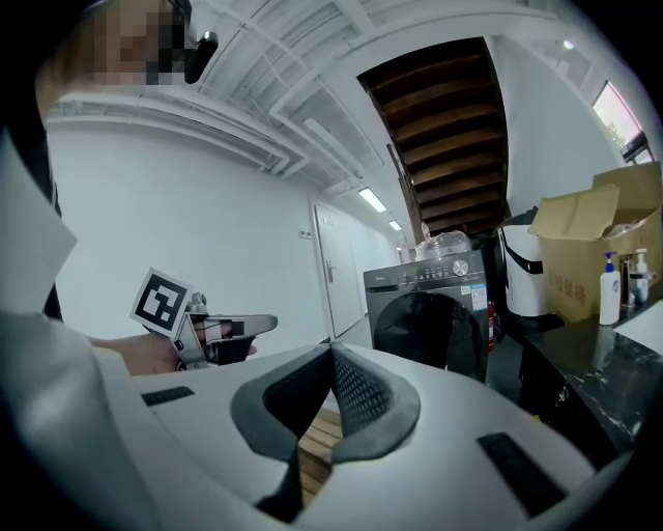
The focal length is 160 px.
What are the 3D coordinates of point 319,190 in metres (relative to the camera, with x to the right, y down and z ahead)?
(-0.212, -1.280, 2.463)

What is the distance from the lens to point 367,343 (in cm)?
178.7

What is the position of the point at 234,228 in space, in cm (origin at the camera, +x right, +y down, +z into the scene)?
(-88.6, -34.6, 126.7)

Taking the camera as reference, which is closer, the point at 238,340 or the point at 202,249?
the point at 238,340

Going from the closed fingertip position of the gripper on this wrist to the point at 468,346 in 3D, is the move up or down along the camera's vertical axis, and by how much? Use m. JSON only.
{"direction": "down", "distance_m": 0.297}

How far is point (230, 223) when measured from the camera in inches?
48.82

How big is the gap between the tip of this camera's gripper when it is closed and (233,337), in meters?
0.140

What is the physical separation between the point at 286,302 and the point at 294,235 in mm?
801

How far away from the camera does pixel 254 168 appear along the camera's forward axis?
150.6cm

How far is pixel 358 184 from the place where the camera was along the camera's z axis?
242.2 centimetres

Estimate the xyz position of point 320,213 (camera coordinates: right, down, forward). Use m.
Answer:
(-0.180, -0.831, 2.347)

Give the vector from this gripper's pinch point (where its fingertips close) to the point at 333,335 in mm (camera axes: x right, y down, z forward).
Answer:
(18, 899, 1956)

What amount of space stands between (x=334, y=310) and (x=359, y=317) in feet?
2.634

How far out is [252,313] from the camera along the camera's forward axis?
1.269 m

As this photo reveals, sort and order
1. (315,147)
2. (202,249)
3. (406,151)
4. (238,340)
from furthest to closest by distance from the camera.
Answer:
(315,147), (406,151), (202,249), (238,340)

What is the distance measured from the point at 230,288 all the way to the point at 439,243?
1921 millimetres

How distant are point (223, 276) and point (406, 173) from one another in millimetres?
2081

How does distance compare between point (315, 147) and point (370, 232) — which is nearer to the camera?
point (315, 147)

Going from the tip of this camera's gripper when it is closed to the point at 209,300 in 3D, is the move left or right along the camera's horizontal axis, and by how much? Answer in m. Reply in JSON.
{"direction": "left", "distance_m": 0.930}

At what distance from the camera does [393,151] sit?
166.6 cm

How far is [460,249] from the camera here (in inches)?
47.50

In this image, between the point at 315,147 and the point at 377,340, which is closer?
the point at 377,340

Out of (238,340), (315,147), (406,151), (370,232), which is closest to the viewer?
(238,340)

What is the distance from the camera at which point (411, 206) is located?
2169 mm

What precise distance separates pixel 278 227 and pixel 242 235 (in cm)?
44.1

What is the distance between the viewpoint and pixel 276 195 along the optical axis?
1.721 meters

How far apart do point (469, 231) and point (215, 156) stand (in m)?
3.323
